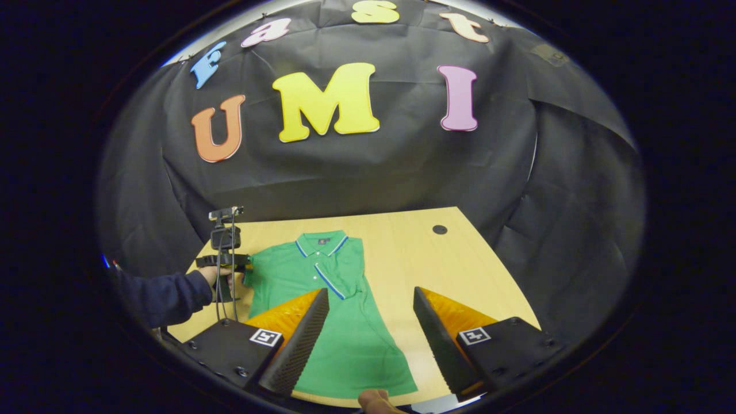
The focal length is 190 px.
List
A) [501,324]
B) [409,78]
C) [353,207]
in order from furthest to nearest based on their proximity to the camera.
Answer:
1. [353,207]
2. [409,78]
3. [501,324]

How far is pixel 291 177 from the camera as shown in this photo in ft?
2.132

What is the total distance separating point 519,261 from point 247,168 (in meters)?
1.370

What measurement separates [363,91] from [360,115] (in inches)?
4.04

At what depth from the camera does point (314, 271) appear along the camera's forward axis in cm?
48.6

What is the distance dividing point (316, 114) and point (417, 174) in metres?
0.442

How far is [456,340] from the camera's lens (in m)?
0.065

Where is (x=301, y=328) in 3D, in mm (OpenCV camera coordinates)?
(-39, 76, 82)

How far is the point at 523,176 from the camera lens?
0.646 m

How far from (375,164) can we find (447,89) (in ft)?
1.397

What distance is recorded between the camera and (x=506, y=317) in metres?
0.277

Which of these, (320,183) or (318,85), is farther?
(320,183)

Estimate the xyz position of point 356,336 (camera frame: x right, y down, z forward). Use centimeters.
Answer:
(-2.5, 29.2, 30.2)

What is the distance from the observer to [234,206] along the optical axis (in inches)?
26.82

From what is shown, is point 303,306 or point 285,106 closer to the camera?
point 303,306

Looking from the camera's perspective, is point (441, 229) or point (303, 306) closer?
point (303, 306)

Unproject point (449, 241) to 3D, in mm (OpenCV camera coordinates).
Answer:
(271, 111, 574)

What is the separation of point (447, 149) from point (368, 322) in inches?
26.38

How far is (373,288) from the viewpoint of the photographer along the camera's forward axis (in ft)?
1.420

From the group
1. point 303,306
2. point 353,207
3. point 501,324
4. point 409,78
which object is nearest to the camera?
point 501,324

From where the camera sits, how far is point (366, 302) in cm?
39.0

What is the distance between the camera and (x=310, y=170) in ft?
2.097

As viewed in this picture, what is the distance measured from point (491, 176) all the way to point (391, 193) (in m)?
0.457
